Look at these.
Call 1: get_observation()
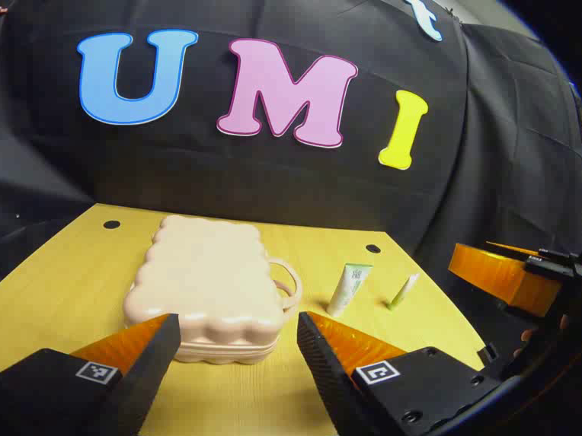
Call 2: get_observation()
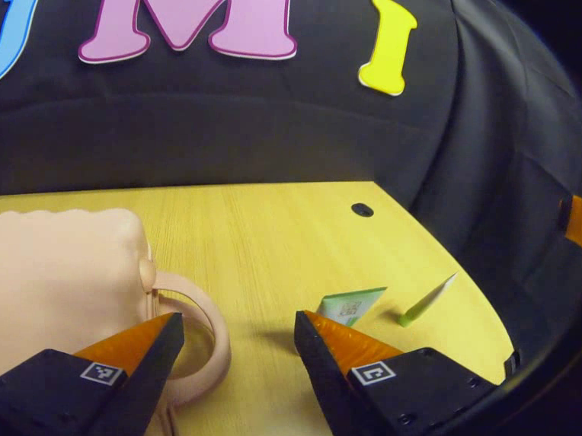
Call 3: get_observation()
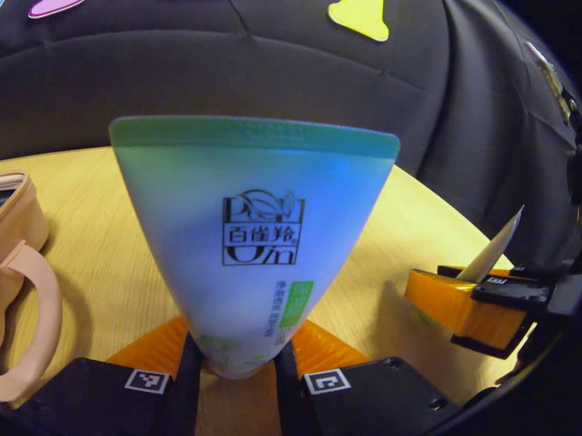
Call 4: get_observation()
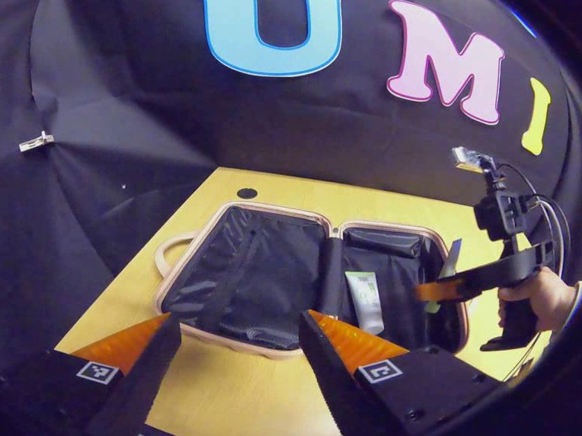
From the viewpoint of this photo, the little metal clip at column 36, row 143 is 30.2 cm away.
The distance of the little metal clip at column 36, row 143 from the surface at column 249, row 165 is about 60.4 cm.
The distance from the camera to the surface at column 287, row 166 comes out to 68.7 cm.
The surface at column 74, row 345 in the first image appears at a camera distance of 23.4 cm.
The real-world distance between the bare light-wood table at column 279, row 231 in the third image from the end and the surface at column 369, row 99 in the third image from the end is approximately 38.5 cm.
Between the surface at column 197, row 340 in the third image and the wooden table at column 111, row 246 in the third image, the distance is 16.0 cm.
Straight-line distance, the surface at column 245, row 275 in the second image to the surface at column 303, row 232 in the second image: 15.9 cm.
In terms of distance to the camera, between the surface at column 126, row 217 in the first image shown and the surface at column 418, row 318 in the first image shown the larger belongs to the surface at column 126, row 217 in the first image shown.
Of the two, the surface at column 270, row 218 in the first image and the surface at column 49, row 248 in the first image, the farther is the surface at column 270, row 218 in the first image.
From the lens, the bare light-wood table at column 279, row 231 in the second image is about 45.1 cm away.
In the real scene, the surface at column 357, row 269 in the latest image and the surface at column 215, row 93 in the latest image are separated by 54.0 cm, point to point.
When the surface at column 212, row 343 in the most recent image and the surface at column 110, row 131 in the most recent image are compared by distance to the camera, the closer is the surface at column 212, row 343 in the most recent image.
